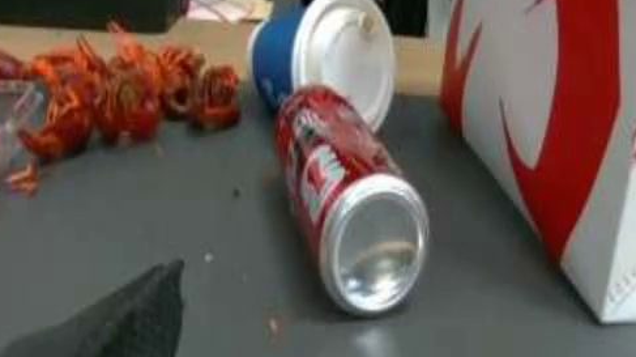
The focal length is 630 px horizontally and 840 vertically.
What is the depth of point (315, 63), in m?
0.449
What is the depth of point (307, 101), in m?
0.378
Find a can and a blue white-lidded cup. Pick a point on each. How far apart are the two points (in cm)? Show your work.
Can: pixel (359, 211), depth ≈ 29.2 cm
Blue white-lidded cup: pixel (333, 41), depth ≈ 45.4 cm
Offset across the image ≈ 10.3 cm
Depth offset = 45.4 − 29.2 = 16.2 cm
Straight-line distance = √(offset across the image² + depth offset²) = √(10.3² + 16.2²) = 19.2 cm
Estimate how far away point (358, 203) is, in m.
0.289
